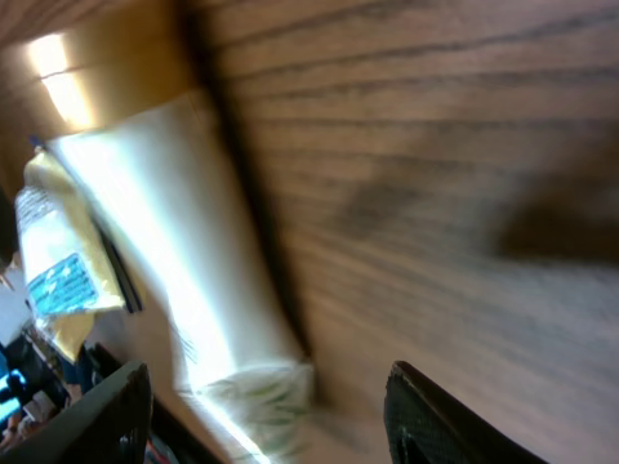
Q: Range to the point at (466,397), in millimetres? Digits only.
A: 132
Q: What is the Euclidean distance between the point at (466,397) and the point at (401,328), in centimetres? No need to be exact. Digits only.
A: 3
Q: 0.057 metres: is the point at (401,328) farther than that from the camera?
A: yep
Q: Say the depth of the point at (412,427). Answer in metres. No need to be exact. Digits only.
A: 0.08
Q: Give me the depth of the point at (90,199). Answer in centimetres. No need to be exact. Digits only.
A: 24
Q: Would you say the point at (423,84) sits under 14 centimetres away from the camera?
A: yep
